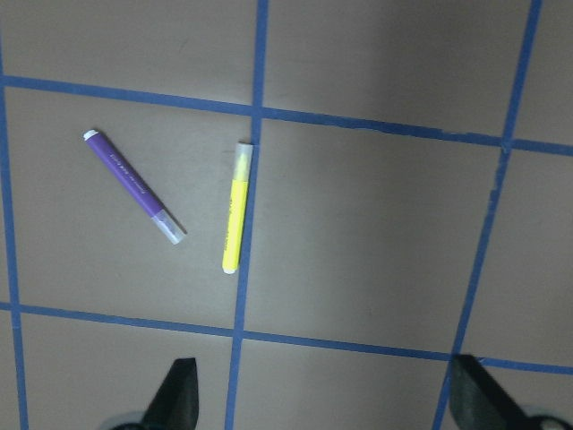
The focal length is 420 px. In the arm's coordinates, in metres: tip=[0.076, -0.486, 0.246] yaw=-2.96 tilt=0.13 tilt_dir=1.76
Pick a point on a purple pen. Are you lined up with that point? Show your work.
Purple pen: at (104, 150)
Where the gripper would land: (302, 211)
Error right in the picture ≈ -0.187 m
Error up in the picture ≈ 0.067 m
Picture right, in the arm's axes = (cos(yaw), sin(yaw)) = (cos(-2.96), sin(-2.96)) = (-0.984, -0.181)
Picture up, in the arm's axes = (-sin(yaw), cos(yaw)) = (0.181, -0.984)
Move = error right × picture right + error up × picture up = -0.187 × (-0.984, -0.181) + 0.067 × (0.181, -0.984) = (0.196, -0.032) m
New position = tip + move = (0.076, -0.486) + (0.196, -0.032) = (0.272, -0.518) m
Distance to move = √(0.196² + (-0.032)²) = 0.199 m
Lined up (within 0.02 m)? 0.199 ≥ 0.02, so no
